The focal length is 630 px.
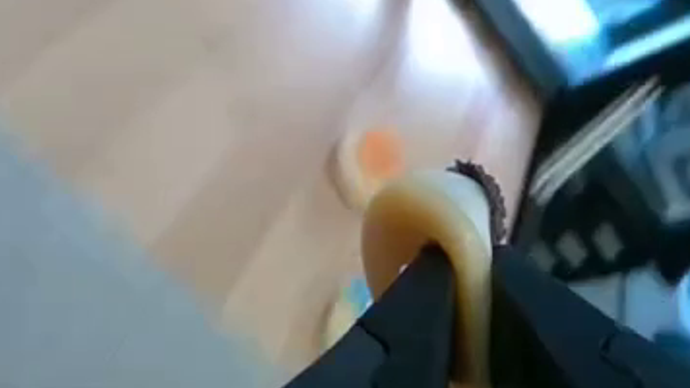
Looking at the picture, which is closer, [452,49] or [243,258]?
[243,258]

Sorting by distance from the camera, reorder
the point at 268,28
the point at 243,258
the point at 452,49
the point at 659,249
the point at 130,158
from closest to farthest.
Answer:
the point at 130,158
the point at 243,258
the point at 268,28
the point at 452,49
the point at 659,249

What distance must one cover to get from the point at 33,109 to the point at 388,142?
0.220m

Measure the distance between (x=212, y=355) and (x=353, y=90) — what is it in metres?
0.212

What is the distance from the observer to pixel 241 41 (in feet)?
1.241

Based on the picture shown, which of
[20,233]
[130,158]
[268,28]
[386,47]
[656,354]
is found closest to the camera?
[656,354]

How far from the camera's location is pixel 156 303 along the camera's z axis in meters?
0.295

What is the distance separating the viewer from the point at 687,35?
1.812 feet

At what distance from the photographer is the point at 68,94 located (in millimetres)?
293

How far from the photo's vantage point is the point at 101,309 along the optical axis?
0.278 metres

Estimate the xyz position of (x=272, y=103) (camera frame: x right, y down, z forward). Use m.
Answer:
(-0.043, -0.055, 0.382)

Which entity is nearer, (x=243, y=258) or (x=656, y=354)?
(x=656, y=354)

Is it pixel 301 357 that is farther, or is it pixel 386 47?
pixel 386 47

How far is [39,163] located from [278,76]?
0.157m

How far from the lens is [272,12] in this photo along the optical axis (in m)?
0.403

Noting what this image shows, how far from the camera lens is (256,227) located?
1.143 ft

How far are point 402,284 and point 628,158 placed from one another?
0.714 meters

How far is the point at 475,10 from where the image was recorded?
61.1 centimetres

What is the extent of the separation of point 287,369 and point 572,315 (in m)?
0.280

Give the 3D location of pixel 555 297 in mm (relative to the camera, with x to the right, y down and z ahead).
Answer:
(27, 13, 79)

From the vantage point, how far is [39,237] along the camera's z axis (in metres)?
0.268

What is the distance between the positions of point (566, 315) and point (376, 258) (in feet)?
0.162

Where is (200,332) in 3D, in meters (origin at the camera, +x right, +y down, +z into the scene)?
(-0.068, 0.066, 0.307)
